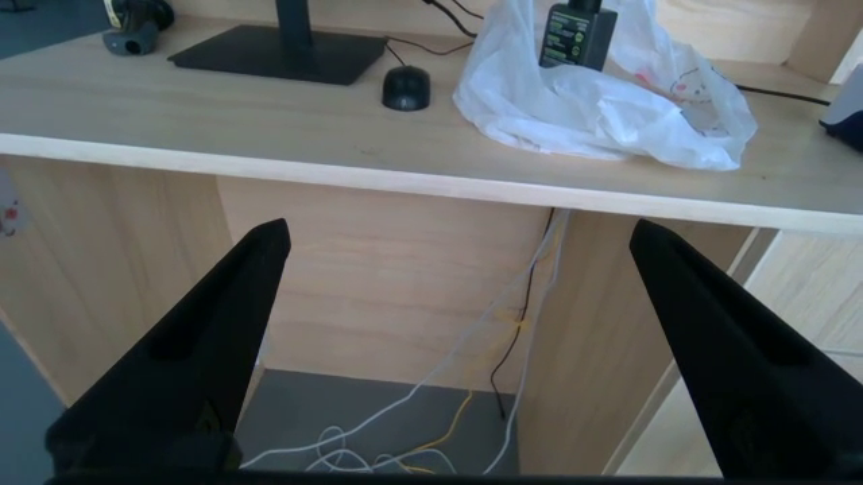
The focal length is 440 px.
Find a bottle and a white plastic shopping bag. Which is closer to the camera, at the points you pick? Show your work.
Bottle: at (580, 26), depth ≈ 42.0 cm
White plastic shopping bag: at (666, 112), depth ≈ 31.8 cm
Compare the depths: 31.8 < 42.0
Closer to the camera: white plastic shopping bag
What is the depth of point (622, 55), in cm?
53.6
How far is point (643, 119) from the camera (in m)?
0.328
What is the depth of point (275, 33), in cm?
61.4
